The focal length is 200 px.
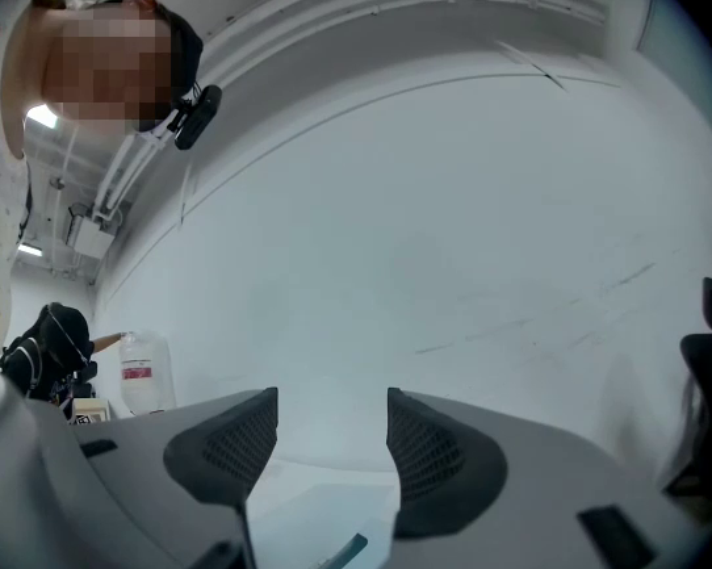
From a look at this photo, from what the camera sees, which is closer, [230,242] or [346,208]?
[346,208]

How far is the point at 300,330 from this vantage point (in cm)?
61.8

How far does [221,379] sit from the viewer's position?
66.1 cm

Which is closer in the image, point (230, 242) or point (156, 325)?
point (230, 242)

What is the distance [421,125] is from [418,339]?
2.667ft

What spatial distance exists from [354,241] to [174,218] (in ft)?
4.702

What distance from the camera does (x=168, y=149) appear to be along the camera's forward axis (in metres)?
1.381

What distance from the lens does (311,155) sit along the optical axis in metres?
0.785

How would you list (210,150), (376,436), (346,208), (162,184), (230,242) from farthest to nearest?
(162,184)
(210,150)
(230,242)
(346,208)
(376,436)

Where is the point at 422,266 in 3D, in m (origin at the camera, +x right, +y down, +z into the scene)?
(0.191, -0.053, 0.564)

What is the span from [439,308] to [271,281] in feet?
1.873

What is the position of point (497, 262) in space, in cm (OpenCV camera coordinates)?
(39.8, -6.3, 50.7)

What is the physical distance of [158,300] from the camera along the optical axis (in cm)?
93.2

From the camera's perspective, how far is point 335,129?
0.790 meters

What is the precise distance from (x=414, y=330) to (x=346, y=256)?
305 millimetres

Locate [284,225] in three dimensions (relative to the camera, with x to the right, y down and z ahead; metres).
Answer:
(-0.280, -0.237, 0.734)

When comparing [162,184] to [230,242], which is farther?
[162,184]

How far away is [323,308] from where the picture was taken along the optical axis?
0.614 meters

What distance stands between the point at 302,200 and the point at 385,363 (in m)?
0.662

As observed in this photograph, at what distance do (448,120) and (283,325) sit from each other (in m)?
1.029

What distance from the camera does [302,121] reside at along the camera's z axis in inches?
33.92

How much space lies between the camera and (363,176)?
0.687 metres

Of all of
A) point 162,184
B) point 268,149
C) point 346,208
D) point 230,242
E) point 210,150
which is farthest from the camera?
point 162,184
